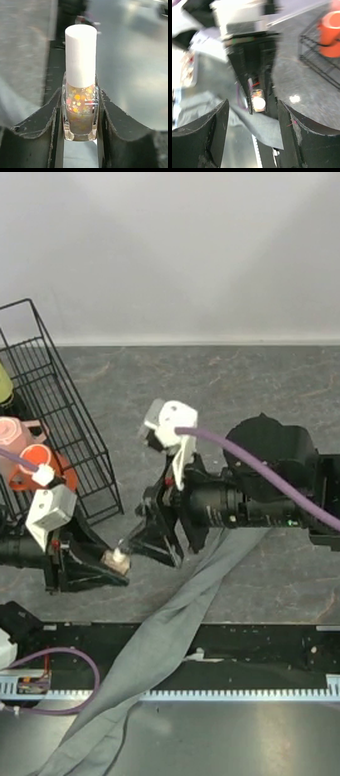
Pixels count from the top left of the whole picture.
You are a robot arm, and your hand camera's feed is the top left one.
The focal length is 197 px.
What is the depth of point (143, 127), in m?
0.085
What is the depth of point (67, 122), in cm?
11.0
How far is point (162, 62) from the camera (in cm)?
65.6
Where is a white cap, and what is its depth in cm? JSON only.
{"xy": [81, 56], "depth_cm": 9.8}
